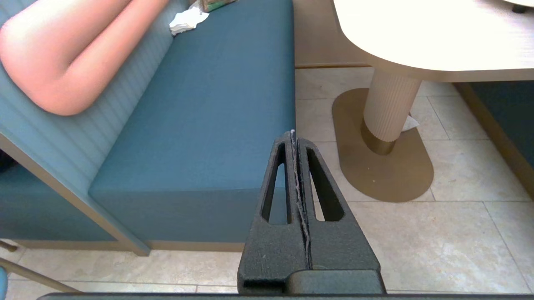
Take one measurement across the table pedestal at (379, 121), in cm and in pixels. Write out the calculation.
Real size ~ 48.8 cm
Edge pixels: (373, 75), (391, 201)
Apparent size = sqrt((391 - 373)**2 + (201 - 75)**2) = 127 px
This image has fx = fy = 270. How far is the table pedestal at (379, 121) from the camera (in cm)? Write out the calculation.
Distance = focal length * real size / apparent size = 270 * 48.8 / 127 = 103.7 cm
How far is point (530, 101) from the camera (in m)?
0.968
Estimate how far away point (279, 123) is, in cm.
73.3
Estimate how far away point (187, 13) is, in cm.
118.7
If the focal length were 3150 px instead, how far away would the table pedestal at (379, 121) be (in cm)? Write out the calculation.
Distance = focal length * real size / apparent size = 3150 * 48.8 / 127 = 1210.4 cm
